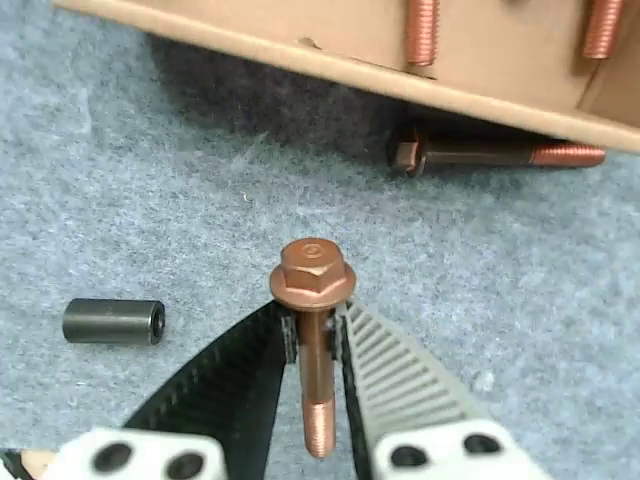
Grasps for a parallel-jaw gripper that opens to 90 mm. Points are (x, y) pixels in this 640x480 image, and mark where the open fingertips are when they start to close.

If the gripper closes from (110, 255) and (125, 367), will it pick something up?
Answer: Yes

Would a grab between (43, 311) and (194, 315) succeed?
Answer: Yes

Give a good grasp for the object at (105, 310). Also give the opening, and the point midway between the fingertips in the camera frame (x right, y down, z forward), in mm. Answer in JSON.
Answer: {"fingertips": [[113, 270], [124, 354]], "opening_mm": 40, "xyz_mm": [-82, 30, 184]}

